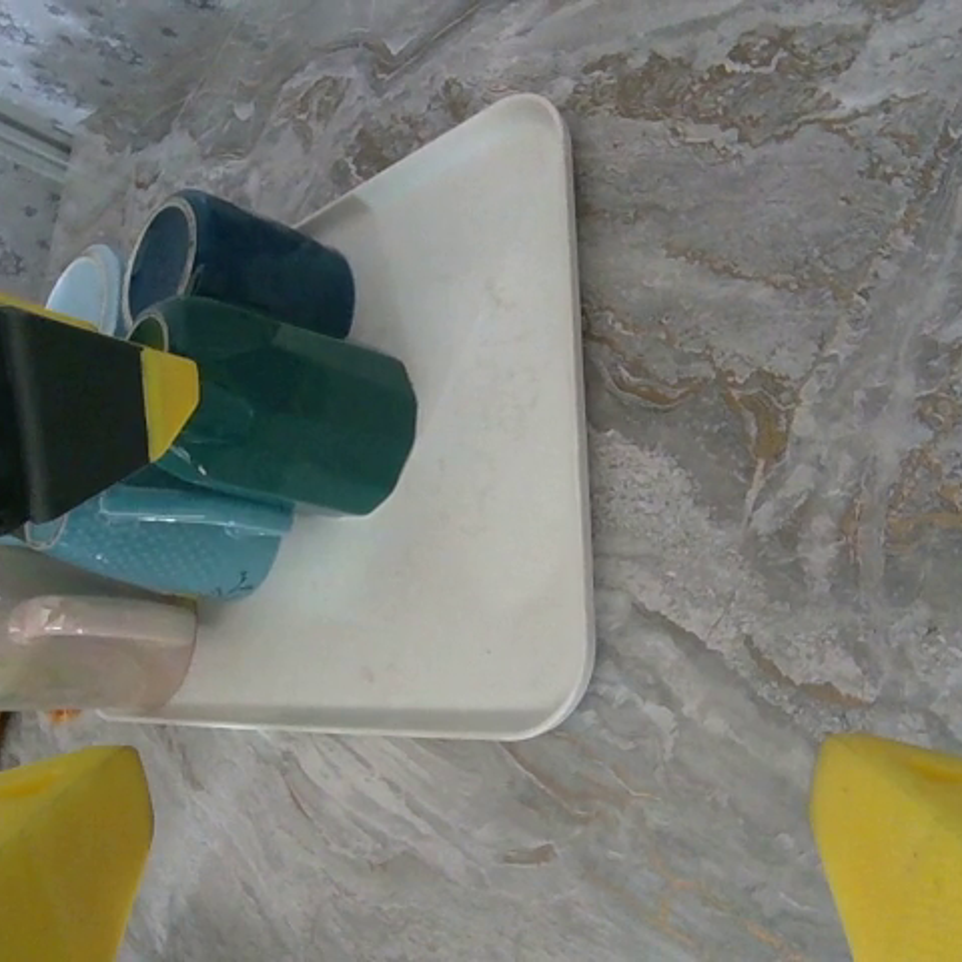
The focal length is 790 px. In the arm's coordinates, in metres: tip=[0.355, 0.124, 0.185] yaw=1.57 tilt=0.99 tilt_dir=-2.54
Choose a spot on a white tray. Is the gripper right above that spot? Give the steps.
White tray: at (431, 616)
Where the gripper would land: (877, 748)
Gap right in the image ≈ -0.166 m
Gap up in the image ≈ 0.055 m
Image right, in the arm's axes = (cos(yaw), sin(yaw)) = (cos(1.57), sin(1.57)) = (0.001, 1.000)
Image up, in the arm's axes = (-sin(yaw), cos(yaw)) = (-1.000, 0.001)
Move = gap right × image right + gap up × image up = -0.166 × (0.001, 1.000) + 0.055 × (-1.000, 0.001) = (-0.055, -0.166) m
Target = tip + move = (0.355, 0.124) + (-0.055, -0.166) = (0.300, -0.042) m
Length of the move = √((-0.055)² + (-0.166)²) = 0.175 m
Lined up (within 0.02 m)? 0.175 ≥ 0.02, so no
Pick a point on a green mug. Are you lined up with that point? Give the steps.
Green mug: at (301, 421)
Where the gripper would land: (877, 748)
Gap right in the image ≈ -0.179 m
Gap up in the image ≈ 0.128 m
Image right, in the arm's axes = (cos(yaw), sin(yaw)) = (cos(1.57), sin(1.57)) = (0.001, 1.000)
Image up, in the arm's axes = (-sin(yaw), cos(yaw)) = (-1.000, 0.001)
Move = gap right × image right + gap up × image up = -0.179 × (0.001, 1.000) + 0.128 × (-1.000, 0.001) = (-0.128, -0.179) m
Target = tip + move = (0.355, 0.124) + (-0.128, -0.179) = (0.227, -0.055) m
Length of the move = √((-0.128)² + (-0.179)²) = 0.220 m
Lined up (within 0.02 m)? 0.220 ≥ 0.02, so no
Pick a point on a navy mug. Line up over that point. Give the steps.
Navy mug: at (203, 249)
Where the gripper would land: (877, 748)
Gap right in the image ≈ -0.221 m
Gap up in the image ≈ 0.216 m
Image right, in the arm's axes = (cos(yaw), sin(yaw)) = (cos(1.57), sin(1.57)) = (0.001, 1.000)
Image up, in the arm's axes = (-sin(yaw), cos(yaw)) = (-1.000, 0.001)
Move = gap right × image right + gap up × image up = -0.221 × (0.001, 1.000) + 0.216 × (-1.000, 0.001) = (-0.216, -0.221) m
Target = tip + move = (0.355, 0.124) + (-0.216, -0.221) = (0.139, -0.097) m
Length of the move = √((-0.216)² + (-0.221)²) = 0.309 m
Lined up before the move (within 0.02 m)? 0.309 ≥ 0.02, so no
